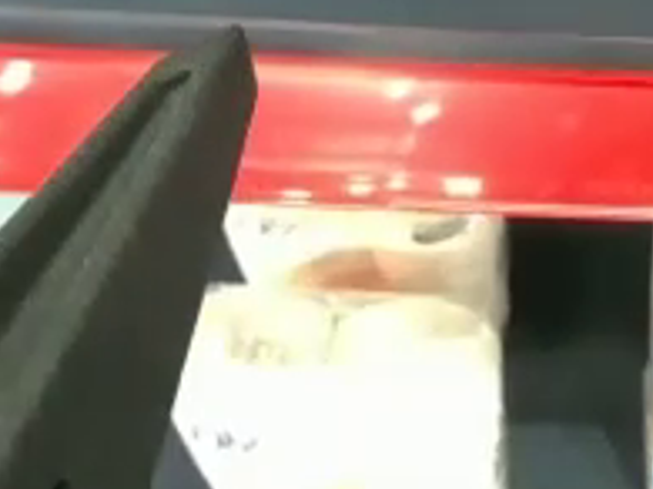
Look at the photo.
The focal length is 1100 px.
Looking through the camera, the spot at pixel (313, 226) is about 0.623 metres away.
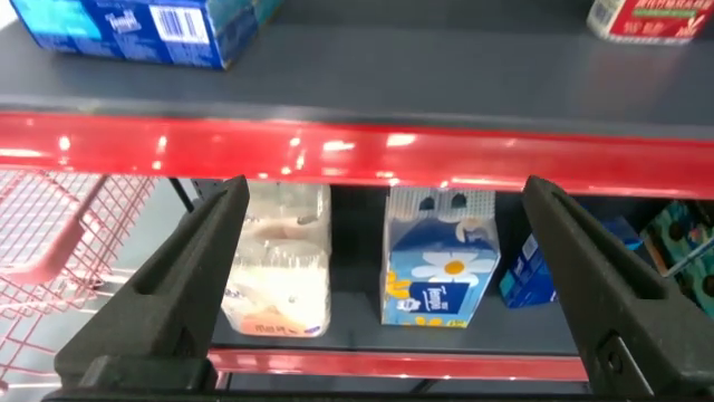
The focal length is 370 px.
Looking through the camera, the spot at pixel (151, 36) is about 0.269 metres away.
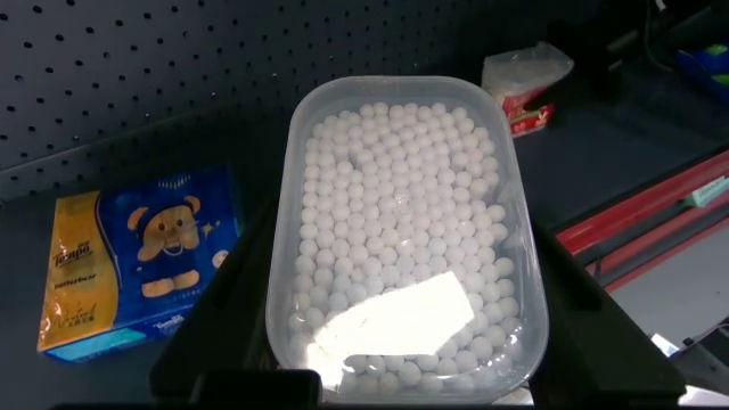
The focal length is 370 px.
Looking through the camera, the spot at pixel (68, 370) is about 0.320 metres away.
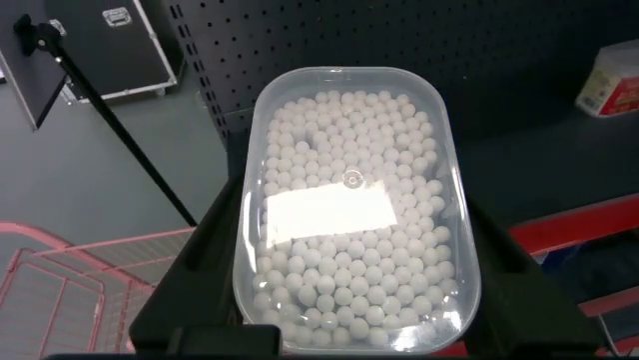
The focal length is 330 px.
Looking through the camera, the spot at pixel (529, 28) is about 0.545 metres away.
